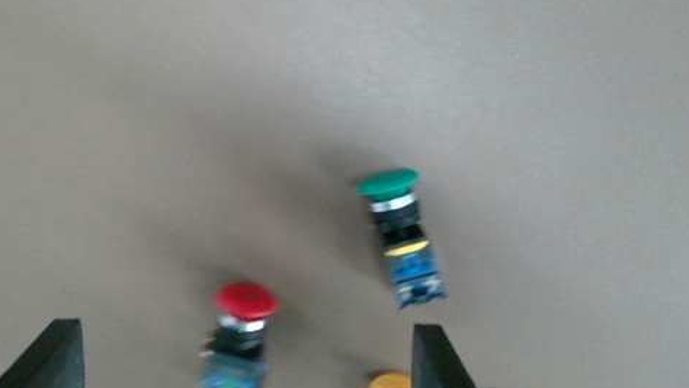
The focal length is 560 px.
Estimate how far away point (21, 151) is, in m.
0.390
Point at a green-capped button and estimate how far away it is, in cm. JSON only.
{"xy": [391, 185], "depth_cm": 33.0}
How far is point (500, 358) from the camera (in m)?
0.362
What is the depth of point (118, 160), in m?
0.382
